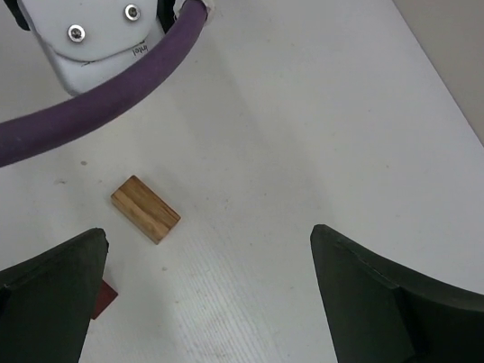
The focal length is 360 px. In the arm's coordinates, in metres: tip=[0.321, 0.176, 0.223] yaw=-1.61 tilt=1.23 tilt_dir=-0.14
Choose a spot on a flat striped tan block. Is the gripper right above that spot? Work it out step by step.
Flat striped tan block: pixel (145, 209)
Spot straight below the gripper: (159, 280)
Gap right in the image ~ -0.018 m
Gap up in the image ~ 0.059 m
Image right, in the arm's axes = (cos(yaw), sin(yaw)) = (cos(-1.61), sin(-1.61)) = (-0.039, -0.999)
Image up, in the arm's axes = (-sin(yaw), cos(yaw)) = (0.999, -0.039)
Move = gap right * image right + gap up * image up = -0.018 * (-0.039, -0.999) + 0.059 * (0.999, -0.039) = (0.060, 0.016) m
Target = tip + move = (0.321, 0.176) + (0.060, 0.016) = (0.381, 0.192) m
Distance to move = sqrt(0.060**2 + 0.016**2) = 0.062 m
Lined up (within 0.02 m)? 0.062 >= 0.02, so no
